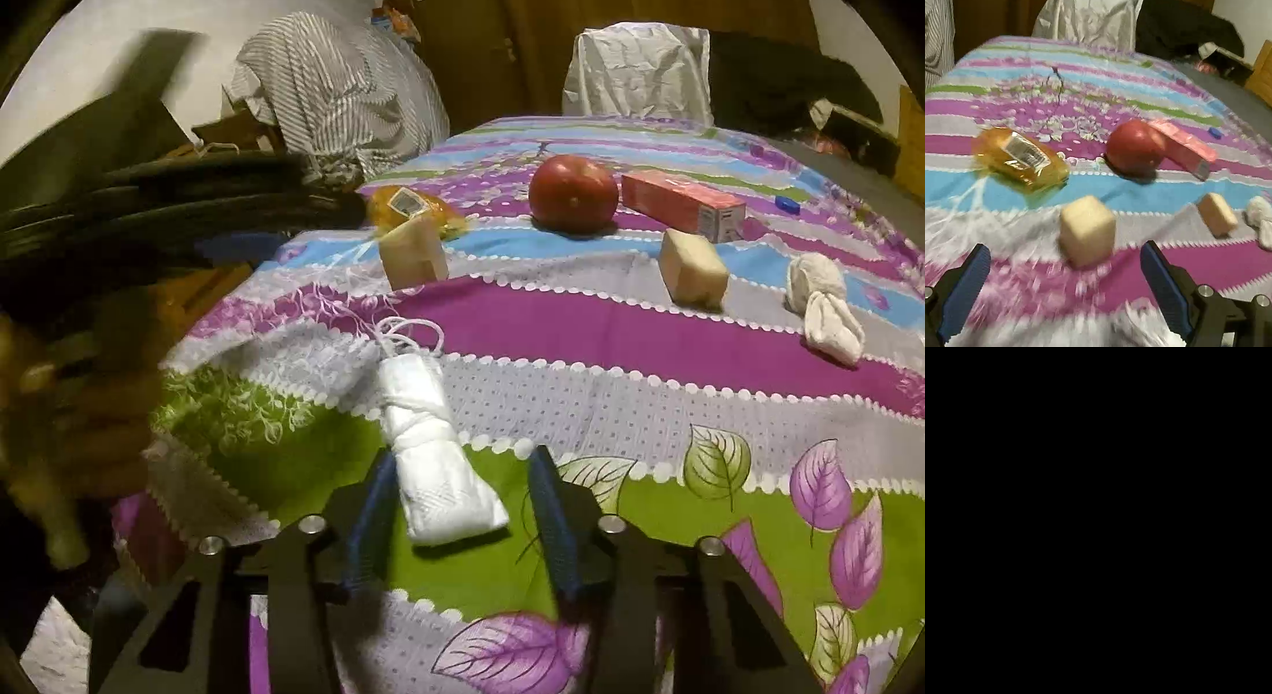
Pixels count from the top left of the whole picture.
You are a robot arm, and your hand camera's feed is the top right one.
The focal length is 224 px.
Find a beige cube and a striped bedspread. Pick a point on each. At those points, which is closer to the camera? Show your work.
Beige cube: at (1087, 229), depth ~ 15.6 cm
Striped bedspread: at (925, 225), depth ~ 17.9 cm
Comparison: 15.6 < 17.9
Answer: beige cube
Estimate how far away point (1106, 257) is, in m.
0.176
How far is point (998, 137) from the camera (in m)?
0.227
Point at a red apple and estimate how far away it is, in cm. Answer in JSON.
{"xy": [1133, 147], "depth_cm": 25.6}
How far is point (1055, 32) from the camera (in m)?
1.206
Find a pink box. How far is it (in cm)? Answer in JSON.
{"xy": [1185, 147], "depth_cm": 31.2}
